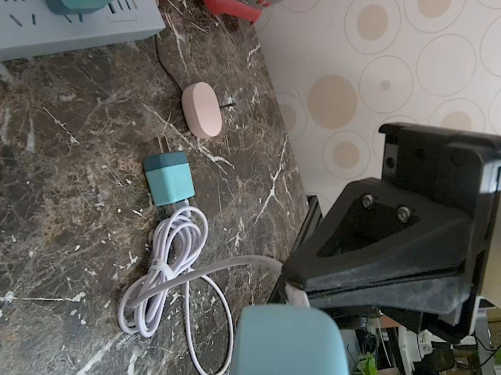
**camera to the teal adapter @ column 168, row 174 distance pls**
35.0 centimetres

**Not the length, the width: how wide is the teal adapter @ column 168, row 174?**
4.1 centimetres

